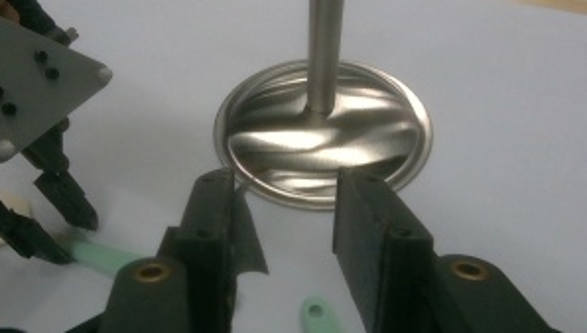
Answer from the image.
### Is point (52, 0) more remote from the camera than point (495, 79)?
yes

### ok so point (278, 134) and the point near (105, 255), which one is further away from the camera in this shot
point (278, 134)

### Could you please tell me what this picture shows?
A shiny round metal base with an upright pole stands on a pale surface, with dark gripper fingers in front, part of another robotic device at the left, and something light green lying nearby.

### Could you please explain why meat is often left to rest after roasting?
Resting helps the meat keep more of its juices when it is sliced.

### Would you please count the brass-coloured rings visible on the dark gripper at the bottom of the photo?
Two rings.

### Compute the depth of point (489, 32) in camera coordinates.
0.377 meters

